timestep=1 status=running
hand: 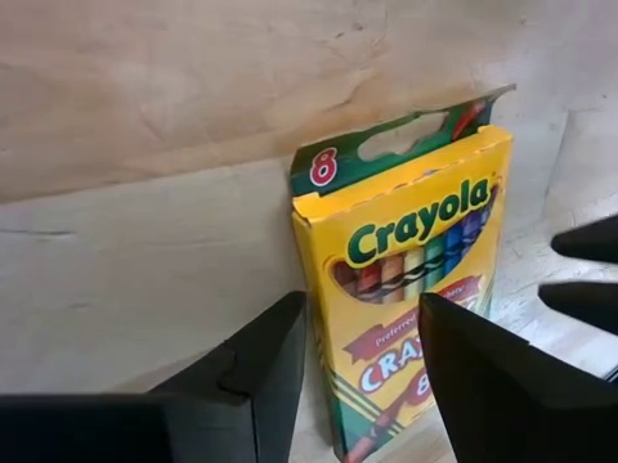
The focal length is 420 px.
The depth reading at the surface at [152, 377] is 9.4 centimetres.
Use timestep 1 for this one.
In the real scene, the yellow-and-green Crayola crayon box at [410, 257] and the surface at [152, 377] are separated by 7.0 centimetres, point to point.
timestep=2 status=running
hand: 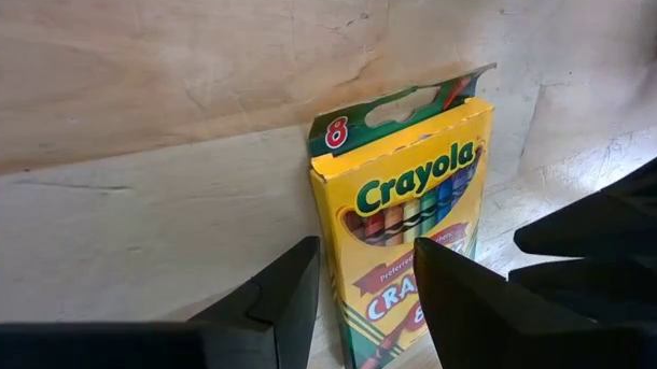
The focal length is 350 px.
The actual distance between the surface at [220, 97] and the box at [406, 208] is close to 6.7 centimetres.
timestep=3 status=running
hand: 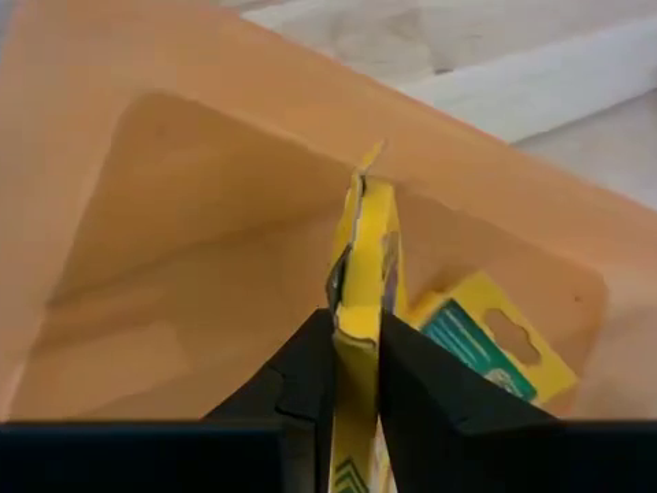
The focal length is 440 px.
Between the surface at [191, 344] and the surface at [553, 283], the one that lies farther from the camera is the surface at [553, 283].
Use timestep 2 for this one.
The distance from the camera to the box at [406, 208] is 11.3 centimetres.
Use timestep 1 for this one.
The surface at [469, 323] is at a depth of 8.3 centimetres.
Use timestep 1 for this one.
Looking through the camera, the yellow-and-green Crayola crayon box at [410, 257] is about 11.3 centimetres away.
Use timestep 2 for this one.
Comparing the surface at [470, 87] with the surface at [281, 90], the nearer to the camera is the surface at [281, 90].
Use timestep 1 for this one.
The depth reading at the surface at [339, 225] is 9.6 centimetres.
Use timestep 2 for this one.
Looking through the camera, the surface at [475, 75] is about 12.4 centimetres away.
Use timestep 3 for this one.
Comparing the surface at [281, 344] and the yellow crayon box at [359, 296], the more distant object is the surface at [281, 344].
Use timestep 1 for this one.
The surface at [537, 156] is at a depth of 14.9 centimetres.
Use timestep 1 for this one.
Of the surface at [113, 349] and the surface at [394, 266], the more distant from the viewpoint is the surface at [394, 266].
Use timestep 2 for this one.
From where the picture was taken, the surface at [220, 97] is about 7.7 centimetres away.
